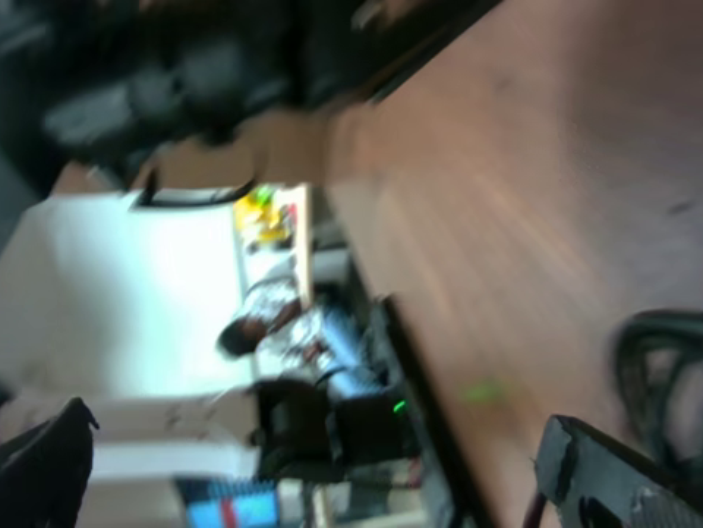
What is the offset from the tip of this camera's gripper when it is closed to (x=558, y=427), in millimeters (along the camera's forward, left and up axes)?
(0, -46, 3)

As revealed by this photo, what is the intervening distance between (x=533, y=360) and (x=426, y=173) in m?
0.180

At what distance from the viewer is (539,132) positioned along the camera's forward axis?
0.242 meters

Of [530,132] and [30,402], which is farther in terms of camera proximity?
[30,402]

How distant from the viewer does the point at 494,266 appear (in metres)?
0.302

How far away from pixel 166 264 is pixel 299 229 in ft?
3.061

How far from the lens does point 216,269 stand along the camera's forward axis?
2.647 m

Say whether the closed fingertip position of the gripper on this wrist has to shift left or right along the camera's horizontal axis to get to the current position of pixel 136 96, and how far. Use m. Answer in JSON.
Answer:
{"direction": "left", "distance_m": 0.078}

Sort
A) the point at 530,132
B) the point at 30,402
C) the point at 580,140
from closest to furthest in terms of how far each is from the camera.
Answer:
the point at 580,140 → the point at 530,132 → the point at 30,402

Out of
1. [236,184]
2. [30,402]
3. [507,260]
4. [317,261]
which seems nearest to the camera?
[507,260]

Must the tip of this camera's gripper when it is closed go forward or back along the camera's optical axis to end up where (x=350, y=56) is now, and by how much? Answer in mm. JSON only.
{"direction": "forward", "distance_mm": 65}

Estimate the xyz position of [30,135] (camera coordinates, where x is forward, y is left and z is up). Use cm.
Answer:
(18.8, 13.4, 5.3)

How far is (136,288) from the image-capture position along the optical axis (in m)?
2.659

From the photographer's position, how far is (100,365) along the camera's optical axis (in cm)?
280.2

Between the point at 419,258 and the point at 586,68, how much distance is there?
0.243 m

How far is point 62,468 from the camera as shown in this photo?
0.081 metres

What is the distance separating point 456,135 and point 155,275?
2.600 meters

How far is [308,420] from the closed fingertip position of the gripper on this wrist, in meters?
0.319

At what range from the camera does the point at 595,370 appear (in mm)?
222

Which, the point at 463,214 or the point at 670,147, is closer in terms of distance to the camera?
the point at 670,147

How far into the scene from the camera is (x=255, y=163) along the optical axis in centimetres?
82.3

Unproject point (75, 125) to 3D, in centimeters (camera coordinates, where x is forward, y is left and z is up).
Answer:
(18.7, 11.4, 5.7)

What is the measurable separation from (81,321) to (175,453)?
2.756 meters

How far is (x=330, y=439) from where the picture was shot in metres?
0.395

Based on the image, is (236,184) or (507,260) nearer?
(507,260)

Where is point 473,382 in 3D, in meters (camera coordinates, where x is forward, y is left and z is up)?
(0.352, -0.088, -0.086)

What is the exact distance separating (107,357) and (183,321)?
0.534m
